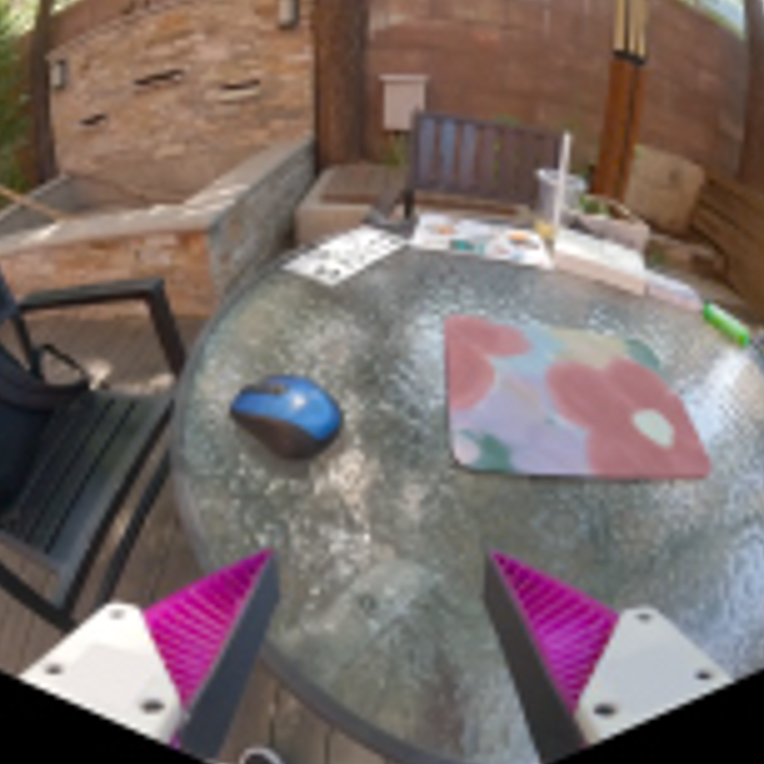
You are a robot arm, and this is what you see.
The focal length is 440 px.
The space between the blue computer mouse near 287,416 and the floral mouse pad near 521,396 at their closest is 8.7 cm.
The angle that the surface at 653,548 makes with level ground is 0°.
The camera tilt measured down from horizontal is 41°.
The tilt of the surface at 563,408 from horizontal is 0°.
